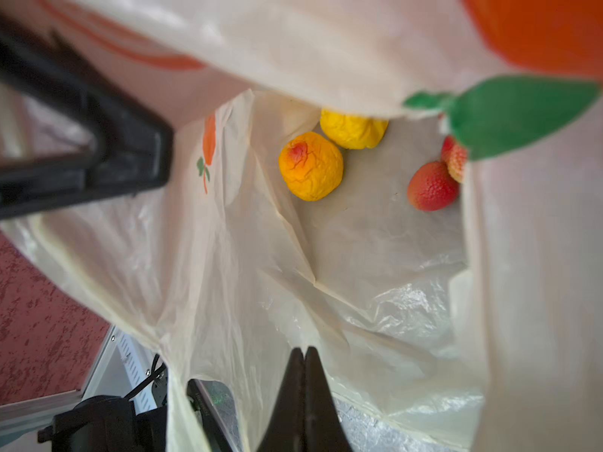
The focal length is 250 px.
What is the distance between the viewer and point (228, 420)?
0.993 ft

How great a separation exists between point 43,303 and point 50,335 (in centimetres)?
7.1

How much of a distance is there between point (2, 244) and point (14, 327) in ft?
0.480

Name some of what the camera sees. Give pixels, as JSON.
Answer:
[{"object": "yellow fruit", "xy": [353, 129]}]

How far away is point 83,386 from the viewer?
539mm

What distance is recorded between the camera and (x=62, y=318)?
0.462 m

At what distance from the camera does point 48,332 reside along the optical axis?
0.457 m

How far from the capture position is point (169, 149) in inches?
2.17

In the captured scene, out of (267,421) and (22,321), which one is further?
(22,321)

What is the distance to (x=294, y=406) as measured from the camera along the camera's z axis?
0.229 ft

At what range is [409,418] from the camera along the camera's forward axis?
19.4 cm

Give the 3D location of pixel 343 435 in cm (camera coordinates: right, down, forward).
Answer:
(1.0, 4.7, 6.3)

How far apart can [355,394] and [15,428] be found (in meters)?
0.644

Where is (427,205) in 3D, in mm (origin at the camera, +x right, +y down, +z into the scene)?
(91, -14, 186)

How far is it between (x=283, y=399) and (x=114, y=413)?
0.936 feet

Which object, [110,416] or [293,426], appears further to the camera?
[110,416]

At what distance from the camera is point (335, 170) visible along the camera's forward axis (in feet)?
0.761

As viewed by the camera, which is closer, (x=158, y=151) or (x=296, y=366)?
(x=158, y=151)
